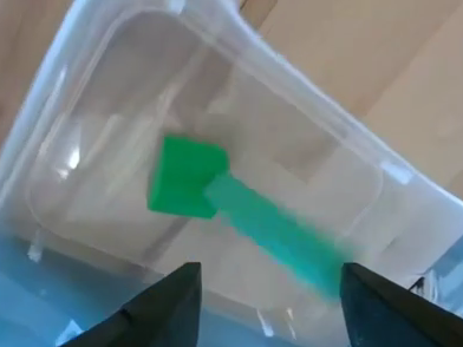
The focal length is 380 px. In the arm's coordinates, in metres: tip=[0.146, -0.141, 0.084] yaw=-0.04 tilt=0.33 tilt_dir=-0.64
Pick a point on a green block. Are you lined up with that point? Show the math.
Green block: at (194, 161)
Spot straight below the gripper: (214, 165)
Gap right in the image ≈ -0.010 m
Gap up in the image ≈ 0.004 m
Image right, in the arm's axes = (cos(yaw), sin(yaw)) = (cos(-0.04), sin(-0.04)) = (0.999, -0.040)
Image up, in the arm's axes = (-sin(yaw), cos(yaw)) = (0.040, 0.999)
Move = gap right × image right + gap up × image up = -0.010 × (0.999, -0.040) + 0.004 × (0.040, 0.999) = (-0.010, 0.004) m
Target = tip + move = (0.146, -0.141) + (-0.010, 0.004) = (0.136, -0.137) m
Distance to move = √((-0.010)² + 0.004²) = 0.011 m
Lined up (within 0.02 m)? 0.011 < 0.02, so yes
